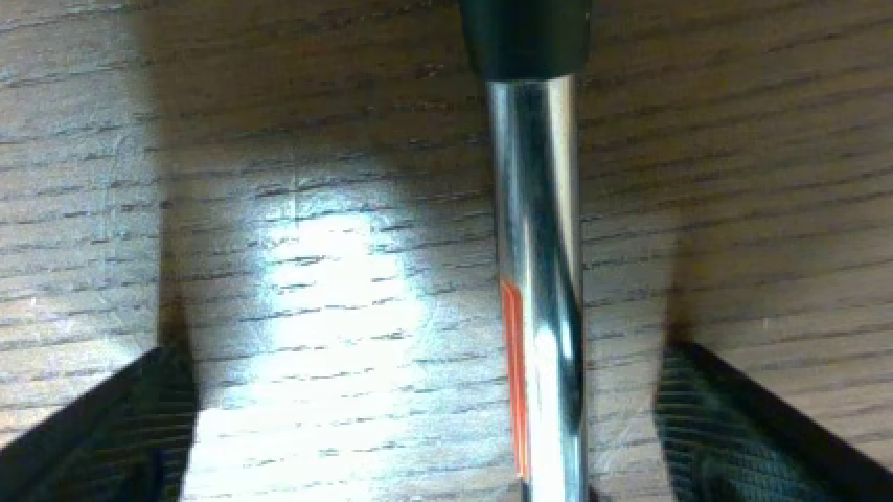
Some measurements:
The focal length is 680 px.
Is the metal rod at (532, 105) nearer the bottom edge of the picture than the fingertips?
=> No
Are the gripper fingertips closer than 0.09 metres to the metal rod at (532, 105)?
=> Yes
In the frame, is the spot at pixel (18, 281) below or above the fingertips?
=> Above
